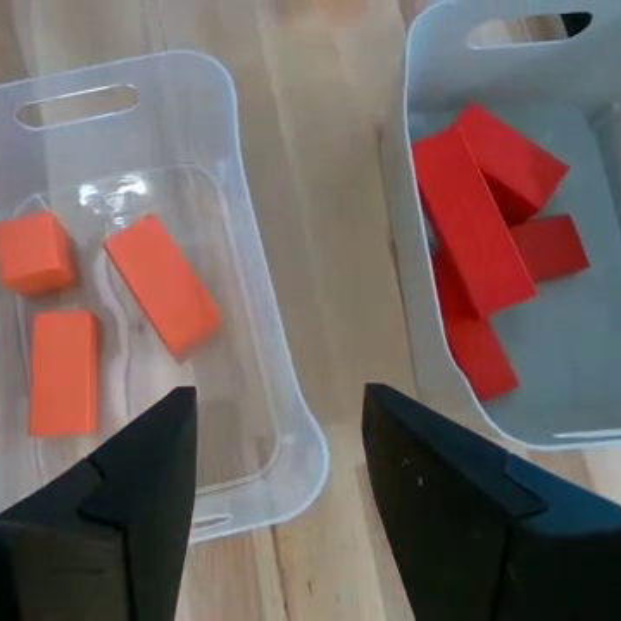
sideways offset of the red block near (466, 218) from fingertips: right: 10.2 cm
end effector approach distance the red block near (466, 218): 17.2 cm
